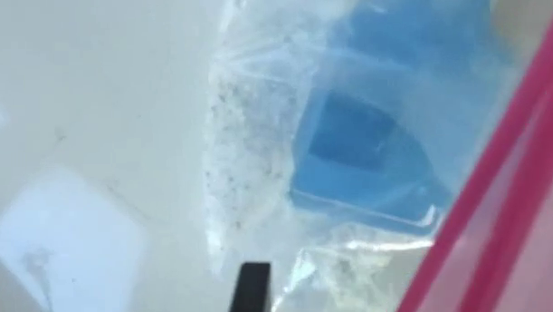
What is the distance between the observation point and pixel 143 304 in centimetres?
33.8

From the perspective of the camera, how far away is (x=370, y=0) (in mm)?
287

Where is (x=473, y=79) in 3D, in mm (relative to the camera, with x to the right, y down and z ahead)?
(89, -34, 299)

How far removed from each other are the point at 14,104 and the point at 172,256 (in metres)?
0.099

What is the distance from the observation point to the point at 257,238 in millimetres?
325

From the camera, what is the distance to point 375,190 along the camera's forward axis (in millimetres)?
314

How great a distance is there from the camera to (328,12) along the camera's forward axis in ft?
0.947

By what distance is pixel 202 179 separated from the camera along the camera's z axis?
0.313 m

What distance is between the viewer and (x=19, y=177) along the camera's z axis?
30.8 cm

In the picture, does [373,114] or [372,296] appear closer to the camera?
[373,114]

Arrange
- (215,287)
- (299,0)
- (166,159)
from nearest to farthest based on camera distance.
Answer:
1. (299,0)
2. (166,159)
3. (215,287)

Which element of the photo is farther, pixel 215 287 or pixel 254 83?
pixel 215 287

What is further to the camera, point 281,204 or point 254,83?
point 281,204

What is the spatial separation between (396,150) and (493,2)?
0.076 meters

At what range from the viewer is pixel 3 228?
317 millimetres

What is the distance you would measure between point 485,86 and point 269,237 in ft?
0.406

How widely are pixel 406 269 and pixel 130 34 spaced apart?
17.5 centimetres

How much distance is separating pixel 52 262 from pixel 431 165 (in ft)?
0.621

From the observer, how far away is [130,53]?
290 millimetres

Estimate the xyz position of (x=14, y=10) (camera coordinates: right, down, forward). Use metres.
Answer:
(-0.106, -0.058, 0.282)

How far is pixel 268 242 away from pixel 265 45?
9.6cm

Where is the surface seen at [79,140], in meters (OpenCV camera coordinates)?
(-0.088, -0.007, 0.303)

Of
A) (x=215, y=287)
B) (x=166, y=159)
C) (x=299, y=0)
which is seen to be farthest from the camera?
(x=215, y=287)
